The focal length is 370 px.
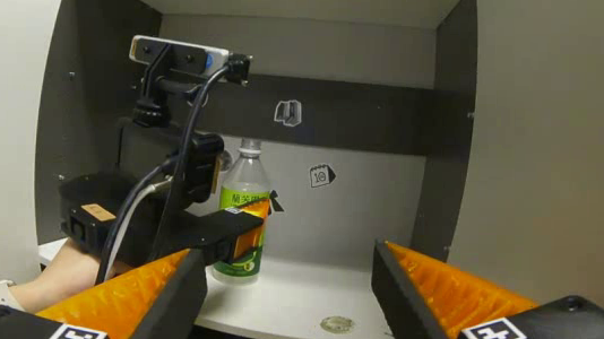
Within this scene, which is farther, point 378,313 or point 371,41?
point 371,41

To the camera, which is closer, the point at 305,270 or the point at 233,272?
the point at 233,272

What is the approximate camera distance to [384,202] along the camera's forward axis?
1.816 feet

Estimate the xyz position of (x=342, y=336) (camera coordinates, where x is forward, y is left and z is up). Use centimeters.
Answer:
(36.1, -4.5, -21.2)

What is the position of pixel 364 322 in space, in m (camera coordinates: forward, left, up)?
(0.391, -0.074, -0.210)

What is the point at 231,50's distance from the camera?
54.4cm

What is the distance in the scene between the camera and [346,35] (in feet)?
1.695

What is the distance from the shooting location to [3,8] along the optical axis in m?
0.240

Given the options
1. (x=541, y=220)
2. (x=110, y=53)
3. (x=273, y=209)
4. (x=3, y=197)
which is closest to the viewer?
(x=541, y=220)

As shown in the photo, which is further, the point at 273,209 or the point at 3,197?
the point at 273,209

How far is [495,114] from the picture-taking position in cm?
24.3

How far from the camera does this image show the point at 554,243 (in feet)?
0.485

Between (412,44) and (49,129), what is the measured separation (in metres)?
0.535

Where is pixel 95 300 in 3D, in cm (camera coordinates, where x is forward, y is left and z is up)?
(10.2, 6.7, -5.5)

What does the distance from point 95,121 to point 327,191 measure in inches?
14.54

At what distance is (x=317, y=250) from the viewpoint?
0.581 m

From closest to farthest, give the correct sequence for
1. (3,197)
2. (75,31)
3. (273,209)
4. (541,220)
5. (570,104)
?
1. (570,104)
2. (541,220)
3. (3,197)
4. (75,31)
5. (273,209)

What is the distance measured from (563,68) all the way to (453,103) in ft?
0.811

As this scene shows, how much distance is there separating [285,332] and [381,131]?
346 mm

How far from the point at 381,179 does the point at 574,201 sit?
1.349 ft

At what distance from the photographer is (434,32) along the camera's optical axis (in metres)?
0.497

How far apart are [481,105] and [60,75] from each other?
0.470 metres

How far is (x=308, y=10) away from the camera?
0.479m
